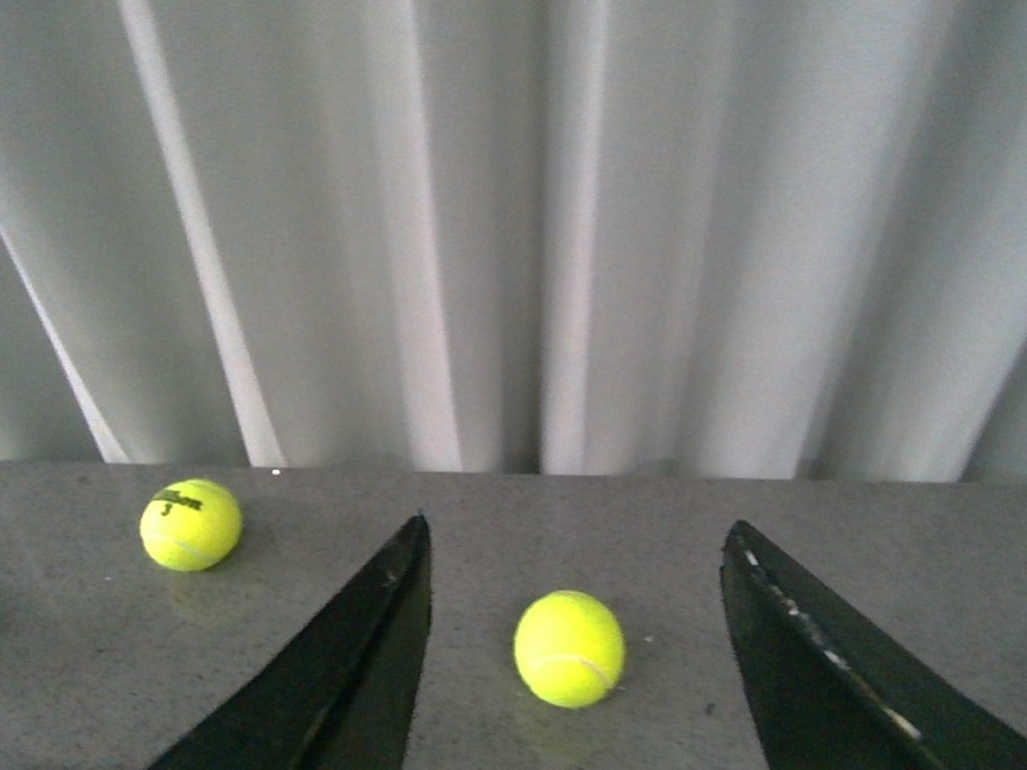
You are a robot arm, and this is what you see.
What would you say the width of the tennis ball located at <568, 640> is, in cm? Best guess: 6.7 centimetres.
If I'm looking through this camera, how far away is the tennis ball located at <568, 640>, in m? I'd estimate 0.375 metres.
